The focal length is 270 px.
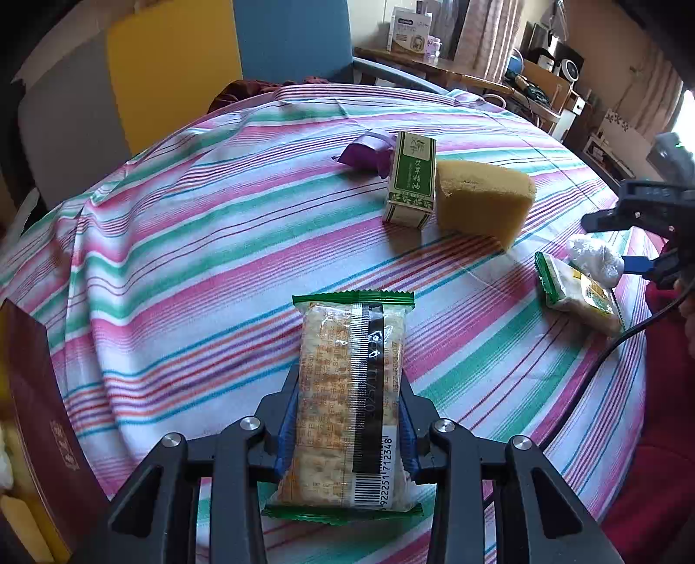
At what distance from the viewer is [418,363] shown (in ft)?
0.44

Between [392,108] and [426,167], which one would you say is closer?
[426,167]

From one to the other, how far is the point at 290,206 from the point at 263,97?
251 mm

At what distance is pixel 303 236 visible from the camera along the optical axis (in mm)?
174

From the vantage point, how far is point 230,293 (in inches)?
5.78

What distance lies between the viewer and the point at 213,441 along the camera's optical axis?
70mm

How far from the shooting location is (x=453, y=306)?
0.509 ft

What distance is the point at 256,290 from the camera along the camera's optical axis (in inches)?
5.89

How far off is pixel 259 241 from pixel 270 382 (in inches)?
3.72

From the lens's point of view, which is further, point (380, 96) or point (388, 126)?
point (380, 96)

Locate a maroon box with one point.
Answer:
[39, 412]

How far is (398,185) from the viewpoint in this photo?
164 millimetres

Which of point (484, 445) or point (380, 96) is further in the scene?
point (380, 96)

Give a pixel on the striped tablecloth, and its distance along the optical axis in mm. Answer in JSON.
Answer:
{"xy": [195, 242], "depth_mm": 165}

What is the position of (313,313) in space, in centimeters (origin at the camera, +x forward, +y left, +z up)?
(11.7, 1.4, -0.5)

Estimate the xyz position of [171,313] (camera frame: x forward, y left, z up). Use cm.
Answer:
(13.6, 10.5, -0.6)

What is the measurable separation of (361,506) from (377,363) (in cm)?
5.5

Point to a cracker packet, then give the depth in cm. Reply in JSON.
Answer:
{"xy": [350, 403], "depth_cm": 9.3}

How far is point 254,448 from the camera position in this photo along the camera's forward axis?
0.222 ft

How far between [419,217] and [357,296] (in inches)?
3.38
